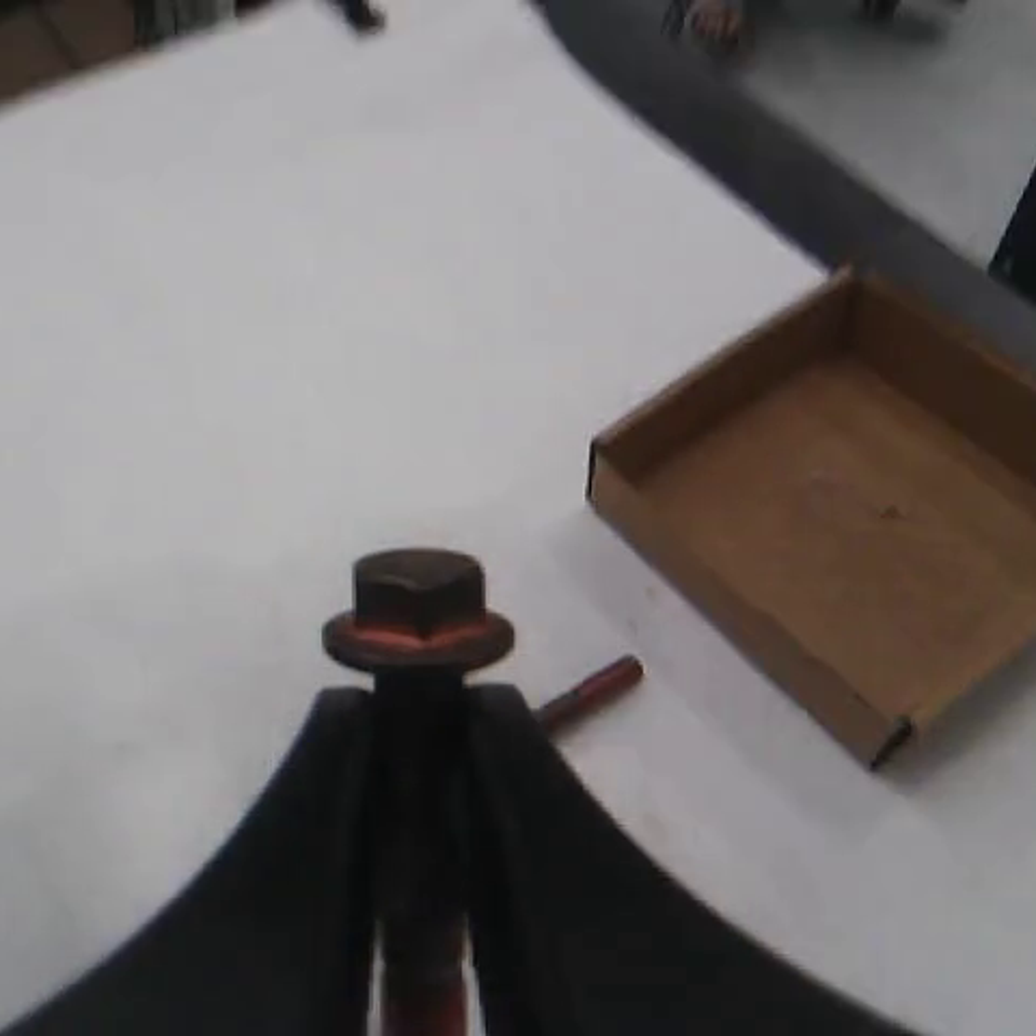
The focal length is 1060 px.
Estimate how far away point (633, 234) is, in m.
0.597
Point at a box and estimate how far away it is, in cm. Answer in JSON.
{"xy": [862, 506], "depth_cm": 46.5}
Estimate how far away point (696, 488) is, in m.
0.476
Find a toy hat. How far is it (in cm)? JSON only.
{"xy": [419, 616], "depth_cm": 10.5}
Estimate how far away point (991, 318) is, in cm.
56.2
